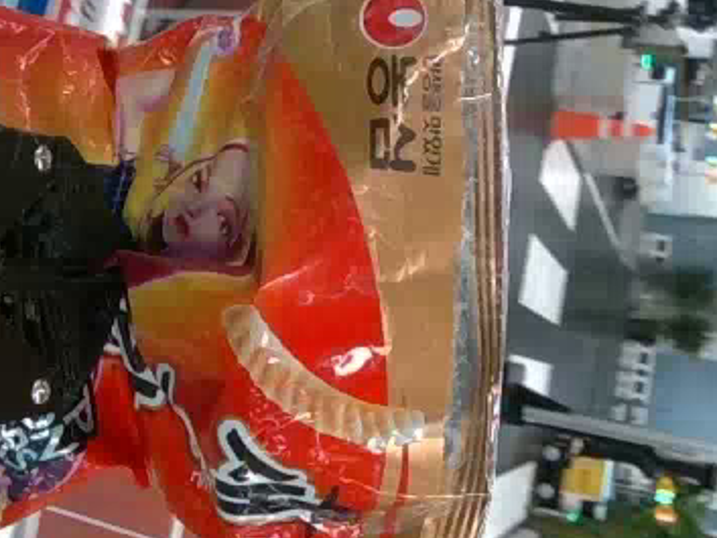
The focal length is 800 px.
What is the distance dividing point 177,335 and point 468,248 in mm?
60

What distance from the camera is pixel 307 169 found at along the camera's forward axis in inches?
5.80

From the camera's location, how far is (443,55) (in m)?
0.14

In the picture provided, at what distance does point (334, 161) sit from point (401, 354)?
37mm

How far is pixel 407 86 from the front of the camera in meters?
0.14

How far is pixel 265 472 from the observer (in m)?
0.15

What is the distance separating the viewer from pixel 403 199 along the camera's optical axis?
14.4cm

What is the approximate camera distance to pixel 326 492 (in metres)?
0.15

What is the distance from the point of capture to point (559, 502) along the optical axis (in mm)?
6900

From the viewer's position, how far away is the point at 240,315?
149mm

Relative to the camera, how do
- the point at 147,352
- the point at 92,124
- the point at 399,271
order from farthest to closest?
1. the point at 92,124
2. the point at 147,352
3. the point at 399,271

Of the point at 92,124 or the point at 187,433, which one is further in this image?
the point at 92,124

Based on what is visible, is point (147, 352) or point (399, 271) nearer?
point (399, 271)

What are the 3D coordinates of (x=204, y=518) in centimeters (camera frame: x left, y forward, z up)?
(3.1, 16.2, -5.1)

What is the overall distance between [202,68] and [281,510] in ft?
0.33

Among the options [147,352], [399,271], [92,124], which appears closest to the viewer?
[399,271]

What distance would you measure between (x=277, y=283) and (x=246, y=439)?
0.099 ft

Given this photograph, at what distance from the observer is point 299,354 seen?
0.480 ft

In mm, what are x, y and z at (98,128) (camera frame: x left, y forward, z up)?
(64, 201, 35)

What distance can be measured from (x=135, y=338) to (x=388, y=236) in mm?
63

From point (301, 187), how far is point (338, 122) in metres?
0.01

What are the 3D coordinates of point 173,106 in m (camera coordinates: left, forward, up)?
(0.043, 0.189, 0.038)
